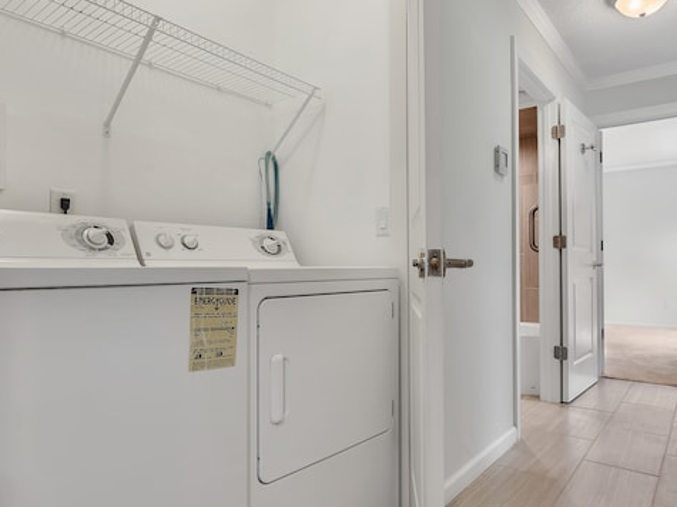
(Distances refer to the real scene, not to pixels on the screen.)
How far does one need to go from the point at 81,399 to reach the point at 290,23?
1784 millimetres

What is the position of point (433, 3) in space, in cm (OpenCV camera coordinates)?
(24, -63, 118)

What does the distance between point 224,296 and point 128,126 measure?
3.03ft

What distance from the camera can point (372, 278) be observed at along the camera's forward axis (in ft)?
5.00

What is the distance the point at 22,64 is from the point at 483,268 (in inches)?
73.3

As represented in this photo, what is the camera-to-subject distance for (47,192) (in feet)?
4.75

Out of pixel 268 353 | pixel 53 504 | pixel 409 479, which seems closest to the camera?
pixel 53 504

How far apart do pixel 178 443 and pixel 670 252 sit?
7.77m

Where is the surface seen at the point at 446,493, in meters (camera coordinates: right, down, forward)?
(0.41, 0.91, 1.75)

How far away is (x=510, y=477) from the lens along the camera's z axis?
1.95m

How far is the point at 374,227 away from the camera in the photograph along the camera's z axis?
1722mm

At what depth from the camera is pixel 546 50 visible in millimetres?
2990

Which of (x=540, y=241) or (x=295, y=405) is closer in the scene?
(x=295, y=405)

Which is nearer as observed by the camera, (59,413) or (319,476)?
(59,413)

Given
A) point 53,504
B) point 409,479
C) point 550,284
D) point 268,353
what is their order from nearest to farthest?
point 53,504
point 268,353
point 409,479
point 550,284

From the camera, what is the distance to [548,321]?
9.95 feet

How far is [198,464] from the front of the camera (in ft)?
3.37

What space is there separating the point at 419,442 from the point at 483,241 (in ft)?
3.50

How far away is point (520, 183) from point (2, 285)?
4059mm

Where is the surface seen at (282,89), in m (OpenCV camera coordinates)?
(-0.24, -0.72, 2.06)

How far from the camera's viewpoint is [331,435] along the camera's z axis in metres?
1.34

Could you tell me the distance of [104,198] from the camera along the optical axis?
5.19 feet

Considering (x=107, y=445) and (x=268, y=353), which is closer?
(x=107, y=445)
